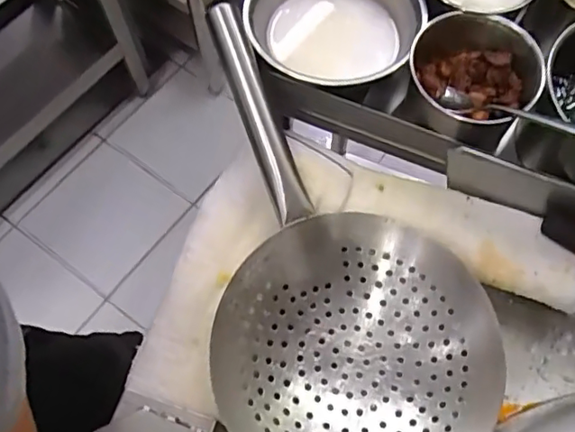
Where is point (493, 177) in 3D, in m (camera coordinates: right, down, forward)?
(0.183, -0.034, 0.497)

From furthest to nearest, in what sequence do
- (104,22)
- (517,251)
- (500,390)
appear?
1. (104,22)
2. (517,251)
3. (500,390)

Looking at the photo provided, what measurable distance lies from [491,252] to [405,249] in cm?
7.6

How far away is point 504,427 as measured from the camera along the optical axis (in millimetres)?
469

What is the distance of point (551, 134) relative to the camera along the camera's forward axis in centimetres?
51.6

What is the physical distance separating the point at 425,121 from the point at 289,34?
0.196 m

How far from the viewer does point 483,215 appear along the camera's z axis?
1.682 feet

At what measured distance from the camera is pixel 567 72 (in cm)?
51.1

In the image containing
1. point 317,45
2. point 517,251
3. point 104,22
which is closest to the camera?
point 517,251

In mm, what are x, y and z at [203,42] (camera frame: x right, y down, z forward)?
(-198, -407, 1346)

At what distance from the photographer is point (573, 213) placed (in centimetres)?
49.2

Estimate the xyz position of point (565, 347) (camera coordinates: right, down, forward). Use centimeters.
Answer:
(25.8, 12.2, 51.8)

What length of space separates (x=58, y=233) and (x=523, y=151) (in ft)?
3.709

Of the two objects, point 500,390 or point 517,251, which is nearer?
point 500,390

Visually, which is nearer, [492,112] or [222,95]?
[492,112]

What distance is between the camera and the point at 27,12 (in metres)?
1.438

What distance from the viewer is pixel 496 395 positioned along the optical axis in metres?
0.450

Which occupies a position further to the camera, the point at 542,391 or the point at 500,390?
the point at 542,391

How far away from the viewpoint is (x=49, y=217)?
138.5 centimetres

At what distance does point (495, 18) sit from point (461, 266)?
23.0 centimetres

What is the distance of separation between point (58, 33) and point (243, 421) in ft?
4.188

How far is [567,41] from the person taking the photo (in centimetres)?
48.6

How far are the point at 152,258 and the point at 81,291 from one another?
17.0cm
